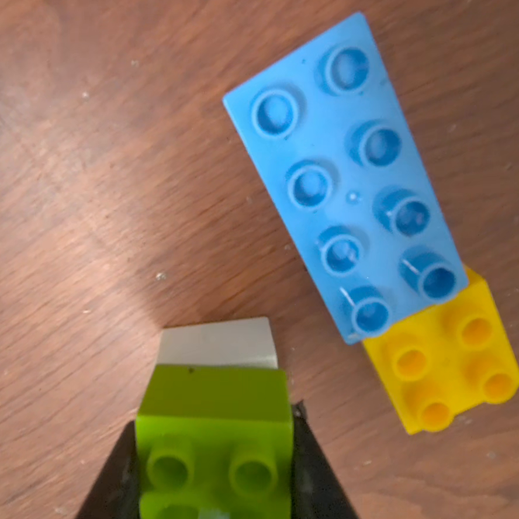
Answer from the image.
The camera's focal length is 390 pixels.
Query: If the camera pans steadily, which direction, right or left, keeps the square yellow brick at [443, 359] in view the longest?
Result: right
Query: Suppose the lime-green brick at [213, 415] leans over sideways onto the long blue brick at [318, 118]. Which side of the lime-green brick at [213, 415] should be propped, left or right, camera's view?
Result: right
Query: Suppose the long blue brick at [318, 118] was accidentally set down in the square yellow brick at [443, 359]'s spot. To return it, should it go left or right in this view?
Result: left
